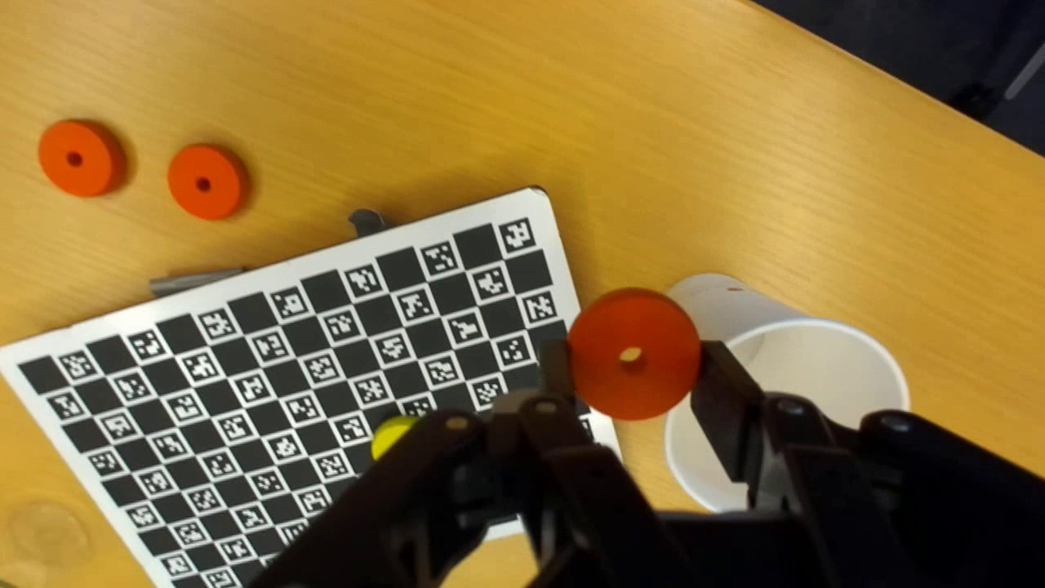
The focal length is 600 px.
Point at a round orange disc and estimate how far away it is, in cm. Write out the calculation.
Pixel: (205, 172)
Edges: (187, 210), (227, 150)
Apparent size = sqrt((227 - 187)**2 + (210 - 150)**2) = 72 px
True size ~ 3.7 cm
Depth = focal length * true size / apparent size = 600 * 3.7 / 72 = 30.8 cm
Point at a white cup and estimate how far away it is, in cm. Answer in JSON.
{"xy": [811, 358], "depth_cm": 28.2}
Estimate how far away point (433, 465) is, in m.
0.105
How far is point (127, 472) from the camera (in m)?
0.340
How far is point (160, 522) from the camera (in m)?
0.354
